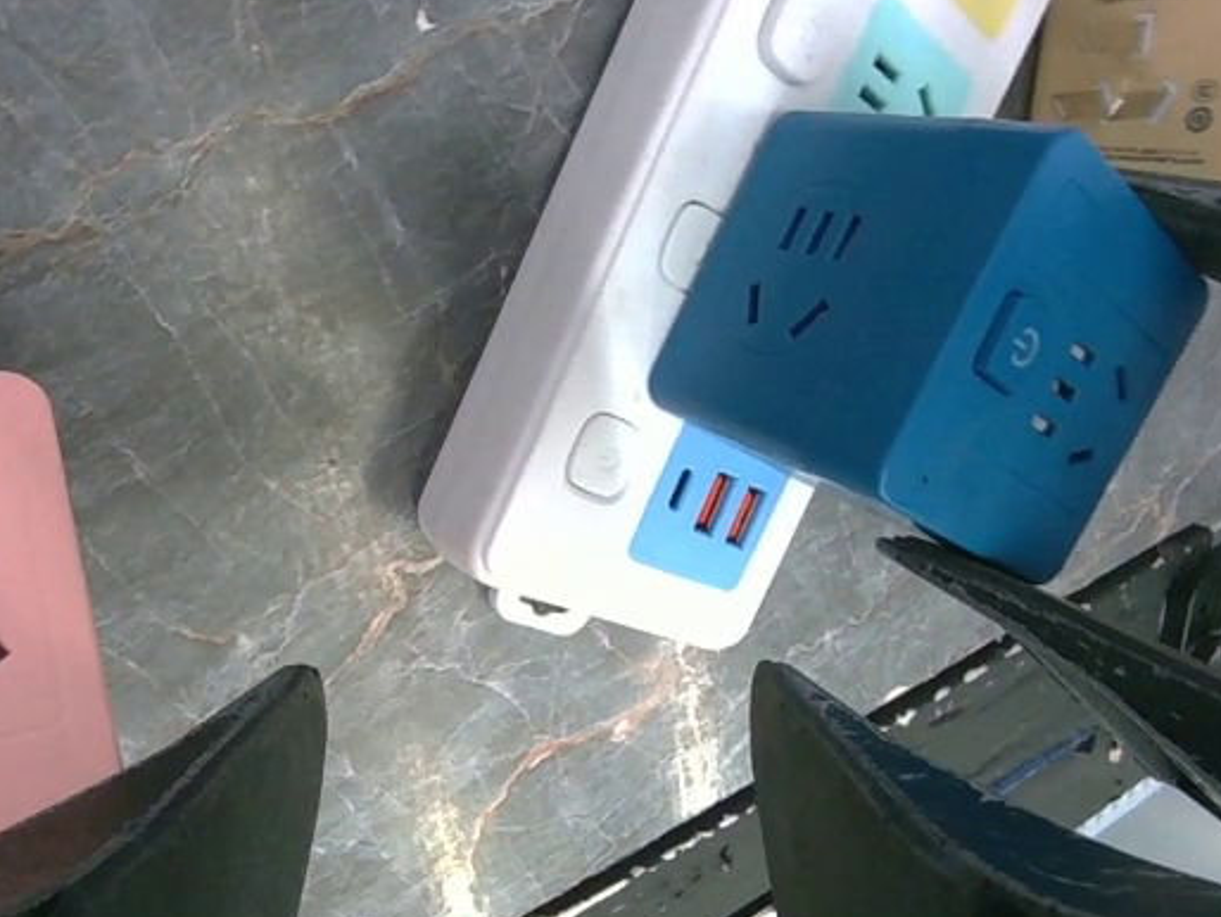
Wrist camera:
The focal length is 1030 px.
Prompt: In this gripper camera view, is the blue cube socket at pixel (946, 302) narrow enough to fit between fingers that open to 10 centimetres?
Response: Yes.

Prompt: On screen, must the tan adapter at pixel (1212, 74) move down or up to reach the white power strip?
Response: Down.

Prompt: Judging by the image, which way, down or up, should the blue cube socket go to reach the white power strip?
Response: Down.

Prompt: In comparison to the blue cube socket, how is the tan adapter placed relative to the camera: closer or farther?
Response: Farther.

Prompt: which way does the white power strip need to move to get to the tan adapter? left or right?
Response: Right.

